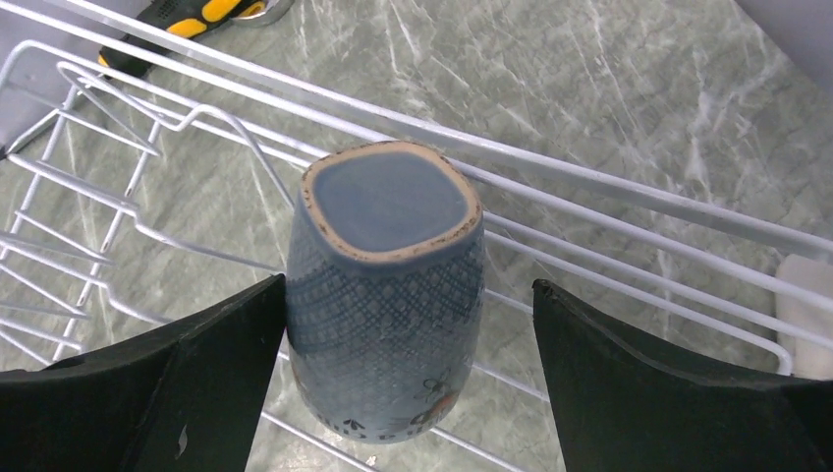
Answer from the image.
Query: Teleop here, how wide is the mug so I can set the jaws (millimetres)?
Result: Probably around 54 mm.
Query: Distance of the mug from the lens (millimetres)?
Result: Depth: 99 mm.
